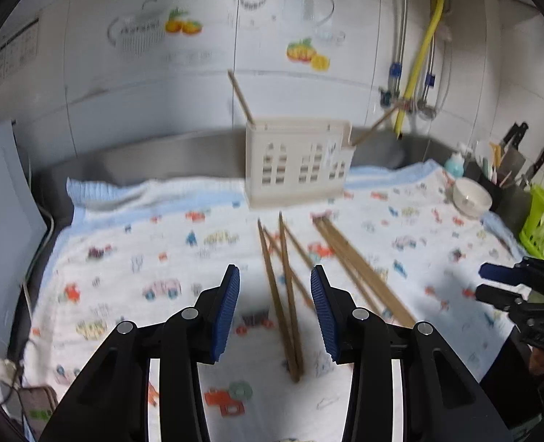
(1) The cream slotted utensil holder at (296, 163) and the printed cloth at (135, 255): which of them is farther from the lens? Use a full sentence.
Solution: In this photo, of the cream slotted utensil holder at (296, 163) and the printed cloth at (135, 255), the more distant one is the cream slotted utensil holder.
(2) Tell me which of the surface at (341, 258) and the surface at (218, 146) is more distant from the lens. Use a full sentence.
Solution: Of the two, the surface at (341, 258) and the surface at (218, 146), the farther is the surface at (218, 146).
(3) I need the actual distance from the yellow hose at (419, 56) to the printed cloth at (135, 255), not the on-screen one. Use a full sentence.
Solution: The yellow hose at (419, 56) and the printed cloth at (135, 255) are 0.738 m apart.
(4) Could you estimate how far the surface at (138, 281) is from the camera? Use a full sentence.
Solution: In this image, the depth of the surface at (138, 281) is roughly 0.245 m.
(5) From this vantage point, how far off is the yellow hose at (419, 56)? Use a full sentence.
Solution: The estimated depth of the yellow hose at (419, 56) from the camera is 0.352 m.
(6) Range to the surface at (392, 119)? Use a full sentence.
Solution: Measured from the camera, the surface at (392, 119) is 0.508 m away.
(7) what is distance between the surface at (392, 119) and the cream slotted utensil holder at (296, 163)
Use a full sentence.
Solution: A straight line from the surface at (392, 119) to the cream slotted utensil holder at (296, 163) would be 0.387 m long.
